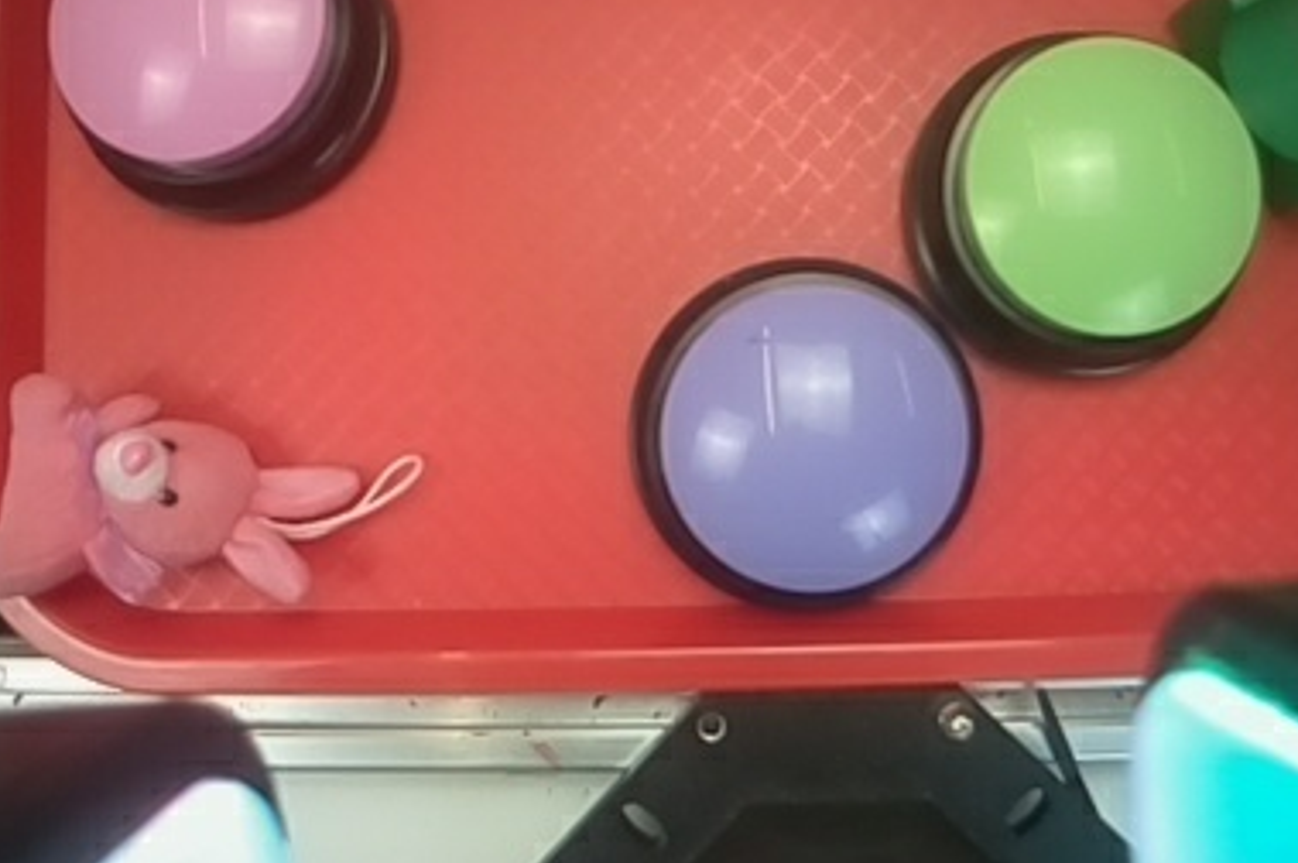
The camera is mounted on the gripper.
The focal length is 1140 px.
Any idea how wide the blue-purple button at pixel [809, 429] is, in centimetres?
That'd be about 8.1 cm.
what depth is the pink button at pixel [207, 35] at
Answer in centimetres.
Depth: 26.5 cm.
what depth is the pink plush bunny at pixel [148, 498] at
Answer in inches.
I'd say 10.2 in.
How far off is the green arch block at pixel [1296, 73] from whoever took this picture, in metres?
Roughly 0.288 m.
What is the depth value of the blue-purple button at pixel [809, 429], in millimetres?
Roughly 255 mm from the viewpoint.
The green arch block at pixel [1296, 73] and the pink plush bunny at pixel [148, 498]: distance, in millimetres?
It comes to 304 mm.
